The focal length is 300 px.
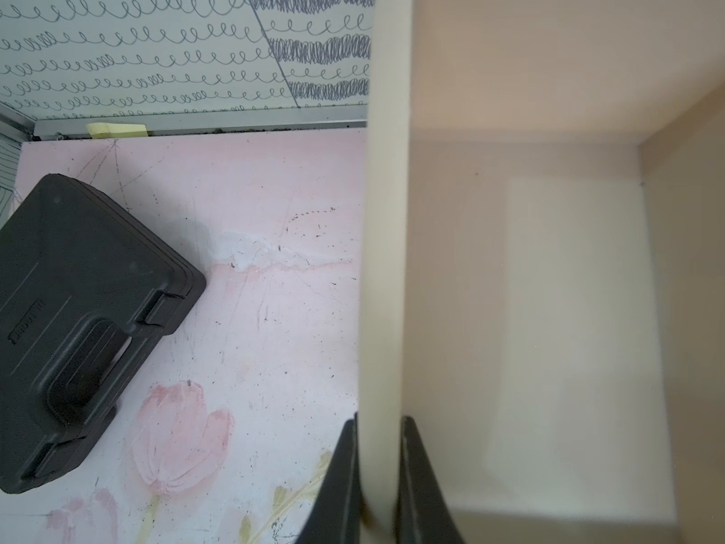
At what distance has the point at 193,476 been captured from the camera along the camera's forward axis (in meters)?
0.332

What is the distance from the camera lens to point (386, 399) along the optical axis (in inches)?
2.71

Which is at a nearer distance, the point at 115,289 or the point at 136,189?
the point at 115,289

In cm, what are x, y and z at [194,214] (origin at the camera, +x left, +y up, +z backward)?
(19.9, 6.5, -37.2)

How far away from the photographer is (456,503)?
163 millimetres

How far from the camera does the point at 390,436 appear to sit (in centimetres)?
6.9

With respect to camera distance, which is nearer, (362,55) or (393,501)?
(393,501)

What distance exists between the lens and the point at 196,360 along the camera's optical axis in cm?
34.8

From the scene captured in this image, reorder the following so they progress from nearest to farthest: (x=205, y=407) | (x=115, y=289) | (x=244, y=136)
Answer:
1. (x=115, y=289)
2. (x=205, y=407)
3. (x=244, y=136)

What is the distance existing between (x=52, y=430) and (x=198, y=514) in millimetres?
153

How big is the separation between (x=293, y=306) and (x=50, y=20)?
0.333m

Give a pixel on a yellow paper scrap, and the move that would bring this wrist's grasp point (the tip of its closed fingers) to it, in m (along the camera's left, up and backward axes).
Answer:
(116, 128), offset (0.324, 0.223, -0.312)

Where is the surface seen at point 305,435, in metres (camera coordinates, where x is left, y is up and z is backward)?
(0.059, -0.160, -0.325)

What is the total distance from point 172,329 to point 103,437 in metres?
0.134

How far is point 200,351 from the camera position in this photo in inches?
13.74

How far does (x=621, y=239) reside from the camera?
0.513ft

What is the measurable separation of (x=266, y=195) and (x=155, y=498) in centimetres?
32.4

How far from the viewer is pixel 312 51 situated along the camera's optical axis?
0.313 meters
